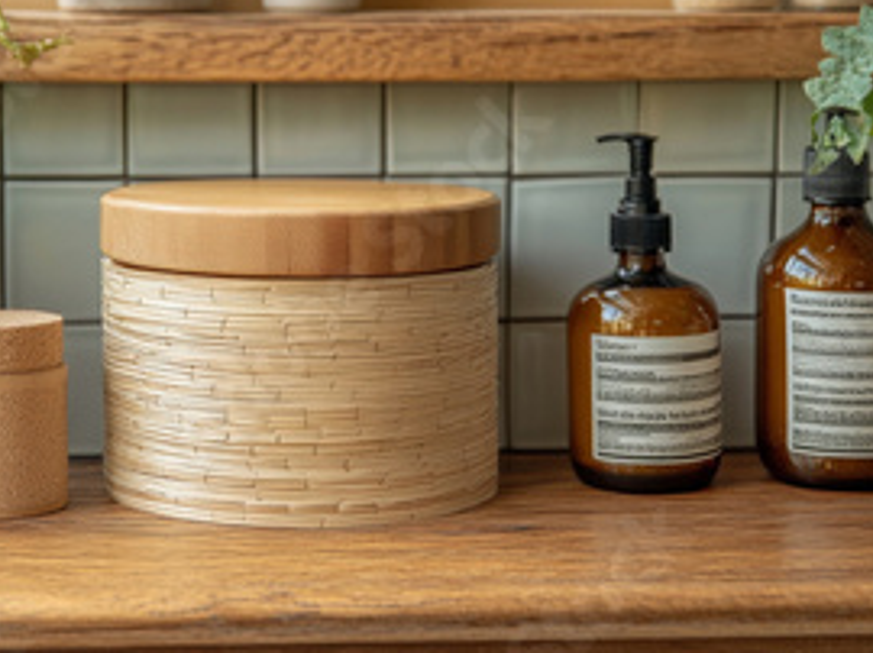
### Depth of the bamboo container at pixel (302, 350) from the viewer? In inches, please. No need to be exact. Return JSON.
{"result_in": 49}

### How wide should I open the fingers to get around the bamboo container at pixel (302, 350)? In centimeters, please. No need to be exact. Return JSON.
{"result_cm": 19}

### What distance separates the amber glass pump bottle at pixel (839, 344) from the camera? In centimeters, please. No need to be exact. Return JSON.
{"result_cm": 132}

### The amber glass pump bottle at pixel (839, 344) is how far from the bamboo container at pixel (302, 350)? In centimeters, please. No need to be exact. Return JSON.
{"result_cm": 29}

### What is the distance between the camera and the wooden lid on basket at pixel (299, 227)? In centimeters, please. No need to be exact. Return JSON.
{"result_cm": 123}

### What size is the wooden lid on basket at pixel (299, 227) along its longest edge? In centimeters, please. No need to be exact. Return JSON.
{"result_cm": 20}

